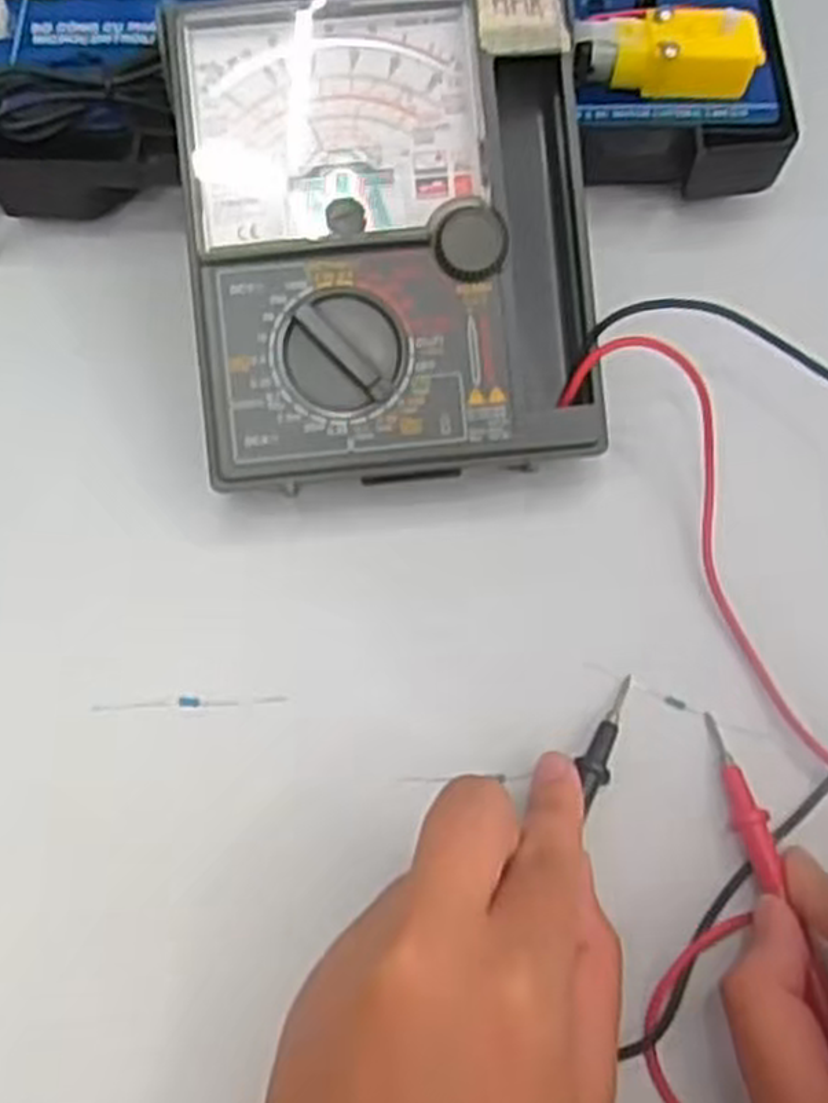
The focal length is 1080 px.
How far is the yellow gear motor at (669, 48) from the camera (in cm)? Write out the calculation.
Endpoints: (575, 53), (765, 53)
True span ≈ 6.5 cm
Span in the image = 765 − 575 = 190 px
Depth = focal length × true span ÷ span in the image = 1080 × 6.5 ÷ 190 = 36.9 cm
